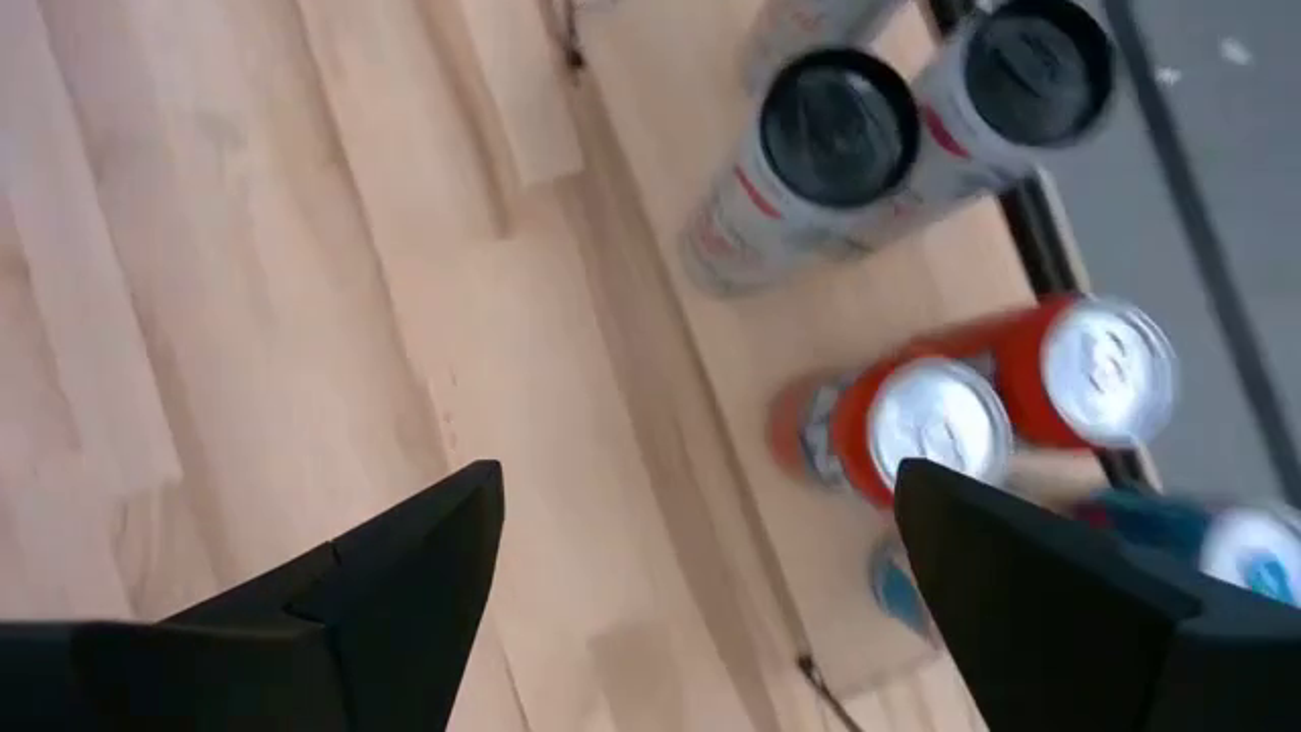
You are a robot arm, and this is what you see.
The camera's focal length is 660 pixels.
Would a ruler show the black lid near column 838, row 114 as wider than 0.07 m? Yes or no? No.
In three-dimensional space, how far apart are the black lid near column 838, row 114 and the red can near column 1072, row 354 in m? A rough figure will do. Answer in a sentence. The vector from the black lid near column 838, row 114 to the red can near column 1072, row 354 has a length of 0.13 m.
